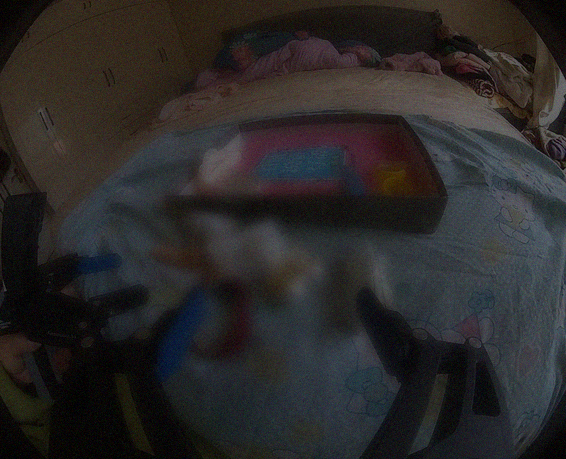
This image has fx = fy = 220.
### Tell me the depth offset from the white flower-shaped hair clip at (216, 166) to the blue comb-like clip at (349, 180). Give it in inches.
-3.7 inches

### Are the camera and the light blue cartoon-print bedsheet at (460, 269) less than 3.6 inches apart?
no

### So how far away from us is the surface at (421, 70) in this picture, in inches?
32.8 inches

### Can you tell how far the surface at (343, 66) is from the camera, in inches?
41.4 inches

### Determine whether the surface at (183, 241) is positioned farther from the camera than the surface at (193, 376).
yes

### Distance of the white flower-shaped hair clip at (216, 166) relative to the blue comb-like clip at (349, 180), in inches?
7.1 inches

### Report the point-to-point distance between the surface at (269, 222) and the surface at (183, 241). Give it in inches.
4.4 inches

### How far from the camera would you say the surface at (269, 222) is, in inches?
7.1 inches

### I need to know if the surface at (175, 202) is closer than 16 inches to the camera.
yes

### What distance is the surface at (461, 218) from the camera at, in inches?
6.4 inches

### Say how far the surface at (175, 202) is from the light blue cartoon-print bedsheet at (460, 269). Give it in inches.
11.7 inches

